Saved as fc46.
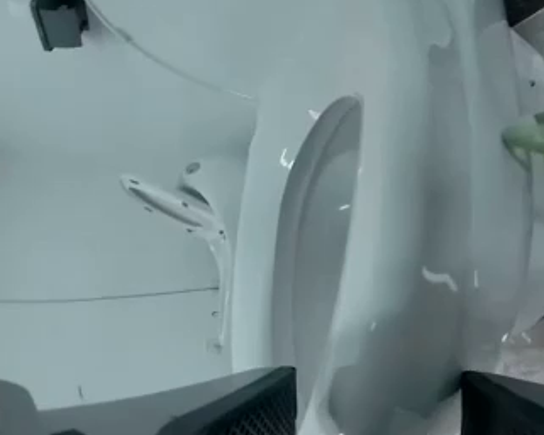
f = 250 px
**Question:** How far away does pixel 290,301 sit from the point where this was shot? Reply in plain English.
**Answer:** Roughly 0.30 metres from the viewpoint.

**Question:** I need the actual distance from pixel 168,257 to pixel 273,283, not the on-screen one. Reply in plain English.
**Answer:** About 1.41 metres.

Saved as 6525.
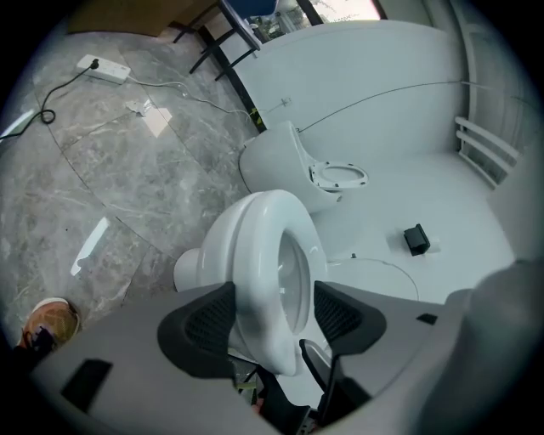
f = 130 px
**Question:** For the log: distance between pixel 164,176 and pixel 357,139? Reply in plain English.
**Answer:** Estimated: 1.68 metres.

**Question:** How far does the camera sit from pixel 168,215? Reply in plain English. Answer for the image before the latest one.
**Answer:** Close to 1.11 metres.

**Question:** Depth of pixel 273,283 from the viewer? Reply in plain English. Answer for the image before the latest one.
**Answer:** Its depth is about 0.31 metres.

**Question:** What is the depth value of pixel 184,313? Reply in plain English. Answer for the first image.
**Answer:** Close to 1.50 metres.

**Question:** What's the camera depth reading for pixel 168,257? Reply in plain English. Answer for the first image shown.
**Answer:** 1.56 metres from the camera.

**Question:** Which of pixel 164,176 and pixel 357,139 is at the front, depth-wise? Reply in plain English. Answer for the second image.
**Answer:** The nearer one is pixel 164,176.

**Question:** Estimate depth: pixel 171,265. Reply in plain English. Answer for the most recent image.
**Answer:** About 0.35 metres from the camera.

